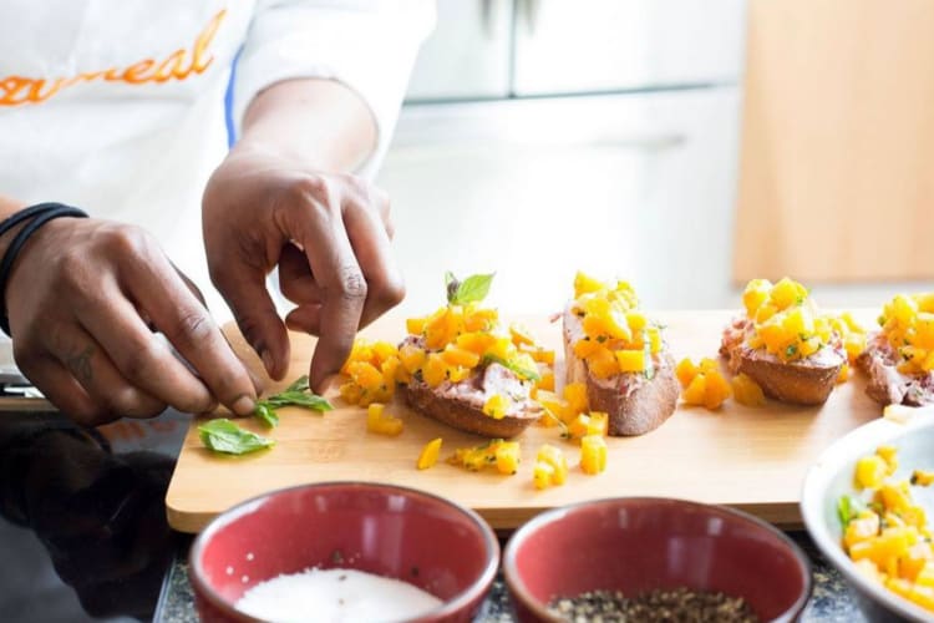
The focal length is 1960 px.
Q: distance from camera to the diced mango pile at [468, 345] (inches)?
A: The diced mango pile at [468, 345] sits about 38.5 in away.
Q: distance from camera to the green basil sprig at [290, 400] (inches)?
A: The green basil sprig at [290, 400] sits about 39.8 in away.
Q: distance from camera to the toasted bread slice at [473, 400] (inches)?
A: The toasted bread slice at [473, 400] sits about 37.8 in away.
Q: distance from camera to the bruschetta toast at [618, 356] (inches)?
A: The bruschetta toast at [618, 356] sits about 38.6 in away.
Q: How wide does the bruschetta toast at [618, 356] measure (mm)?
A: Something like 53 mm.
